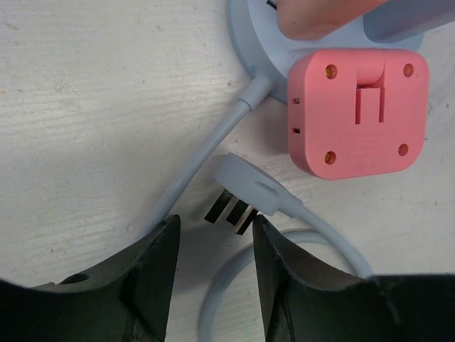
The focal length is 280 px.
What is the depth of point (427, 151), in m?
0.189
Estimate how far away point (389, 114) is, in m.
0.121
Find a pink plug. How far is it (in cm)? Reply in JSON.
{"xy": [357, 102], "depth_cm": 11.9}
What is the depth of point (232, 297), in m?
0.167
